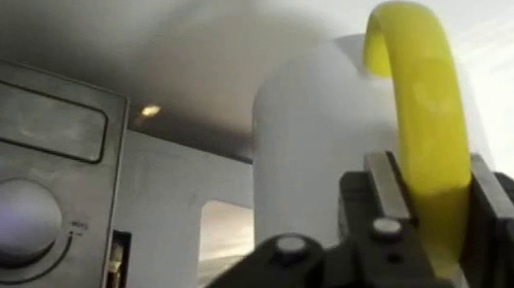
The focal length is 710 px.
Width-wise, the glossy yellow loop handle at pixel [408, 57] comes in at 0.015 m.
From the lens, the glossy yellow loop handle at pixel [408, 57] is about 0.169 m away.
